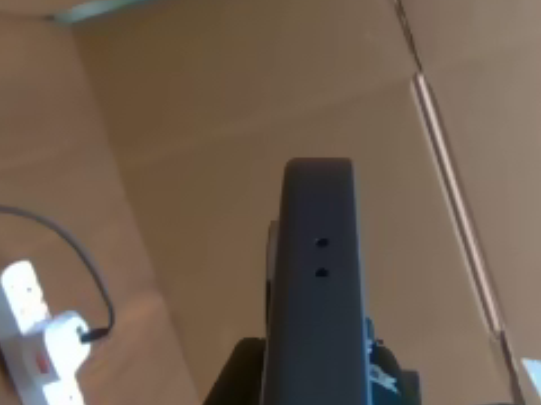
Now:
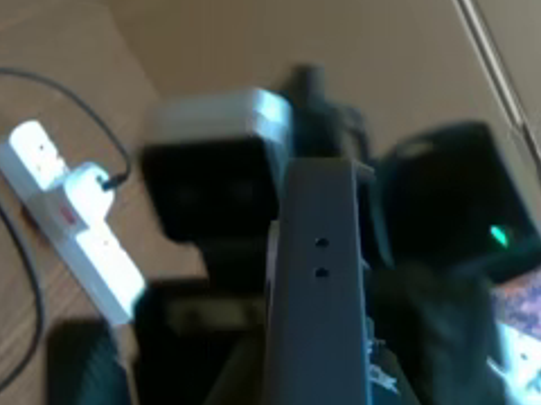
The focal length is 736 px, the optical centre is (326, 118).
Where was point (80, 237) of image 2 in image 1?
[47, 388]
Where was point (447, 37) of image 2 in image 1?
[436, 234]
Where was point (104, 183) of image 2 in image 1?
[83, 335]
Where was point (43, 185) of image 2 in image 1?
[23, 329]
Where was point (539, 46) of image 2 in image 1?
[524, 256]
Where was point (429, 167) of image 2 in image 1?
moved
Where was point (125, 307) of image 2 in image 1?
out of view
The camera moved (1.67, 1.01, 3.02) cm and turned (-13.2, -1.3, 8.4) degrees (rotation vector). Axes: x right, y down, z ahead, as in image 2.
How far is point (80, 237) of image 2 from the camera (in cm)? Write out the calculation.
Match in image 1: (47, 388)
Lens distortion: small
Corrected for the turn = (47, 388) rotated by (13.2, 1.3, -8.4) degrees = (109, 240)
Disparity in x = 109 - 80 = 29 px
Pixels from centre = 109 - 326 = -217 px
Depth = (focal length * move right - pixels from centre * move ahead) / disparity = (736 * 1.67 - (-217) * 3.02) / 29 = (1229.12 - (-655.34)) / 29 = 1884.46 / 29 = 65.0 cm
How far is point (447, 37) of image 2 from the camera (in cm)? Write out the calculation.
Match in image 1: (436, 234)
Lens distortion: small
Corrected for the turn = (436, 234) rotated by (13.2, 1.3, -8.4) degrees = (456, 46)
Disparity in x = 456 - 447 = 9 px, too small to triangulate
Depth by eye: about 98.1 cm
